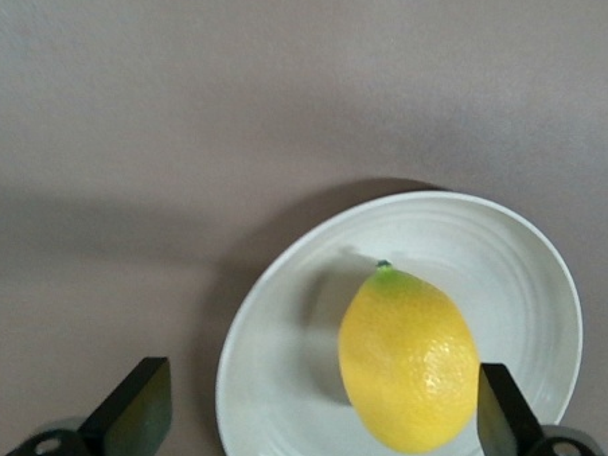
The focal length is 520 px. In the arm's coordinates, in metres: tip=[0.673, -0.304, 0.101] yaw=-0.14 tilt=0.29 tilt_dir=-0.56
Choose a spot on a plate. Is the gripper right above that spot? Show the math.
Plate: at (297, 447)
Spot straight below the gripper: (286, 282)
Offset right in the image ≈ 0.001 m
Offset up in the image ≈ -0.096 m
Image right, in the arm's axes = (cos(yaw), sin(yaw)) = (cos(-0.14), sin(-0.14)) = (0.990, -0.140)
Image up, in the arm's axes = (-sin(yaw), cos(yaw)) = (0.140, 0.990)
Move = offset right × image right + offset up × image up = 0.001 × (0.990, -0.140) + (-0.096) × (0.140, 0.990) = (-0.012, -0.095) m
New position = tip + move = (0.673, -0.304) + (-0.012, -0.095) = (0.661, -0.399) m
Distance to move = √((-0.012)² + (-0.095)²) = 0.096 m
Lined up (within 0.02 m)? 0.096 ≥ 0.02, so no
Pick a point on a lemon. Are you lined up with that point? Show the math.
Lemon: at (409, 359)
Spot straight below the gripper: (286, 282)
Offset right in the image ≈ 0.045 m
Offset up in the image ≈ -0.023 m
Image right, in the arm's axes = (cos(yaw), sin(yaw)) = (cos(-0.14), sin(-0.14)) = (0.990, -0.140)
Image up, in the arm's axes = (-sin(yaw), cos(yaw)) = (0.140, 0.990)
Move = offset right × image right + offset up × image up = 0.045 × (0.990, -0.140) + (-0.023) × (0.140, 0.990) = (0.041, -0.029) m
New position = tip + move = (0.673, -0.304) + (0.041, -0.029) = (0.714, -0.333) m
Distance to move = √(0.041² + (-0.029)²) = 0.050 m
Lined up (within 0.02 m)? 0.050 ≥ 0.02, so no
